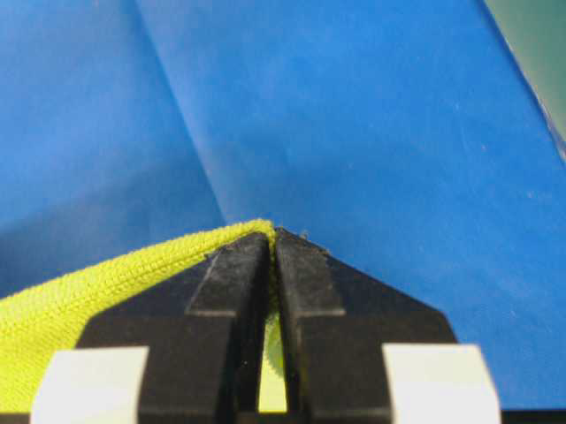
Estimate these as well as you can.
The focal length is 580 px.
3D distance between the surface at (524,231) and the surface at (447,273) (centimetres)	4.2
the surface at (169,102) depth estimate (centimetres)	27.3
the surface at (169,102) distance from the surface at (97,57) (centimetres)	4.3
Distance (the surface at (475,133), the surface at (302,227)) (centimetres)	9.6
depth reading for the surface at (302,227) (centimetres)	25.7
distance camera to the surface at (475,133) (centimetres)	27.5
the surface at (524,231) z distance from camera (centimetres)	26.1
